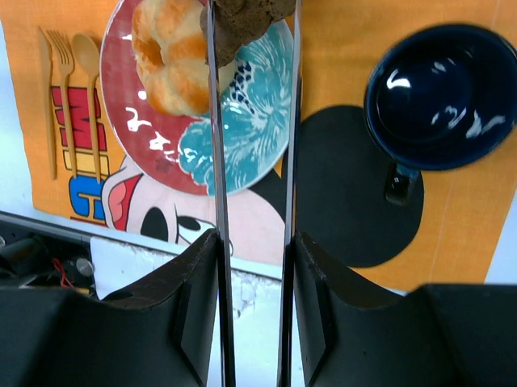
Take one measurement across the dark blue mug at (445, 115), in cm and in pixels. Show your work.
Actual size ≈ 8.7 cm
Edge pixels: (400, 41), (473, 161)
Size in pixels = sqrt((473 - 400)^2 + (161 - 41)^2) = 140 px
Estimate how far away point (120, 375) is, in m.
0.05
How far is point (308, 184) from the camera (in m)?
0.32
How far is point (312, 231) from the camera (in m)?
0.34
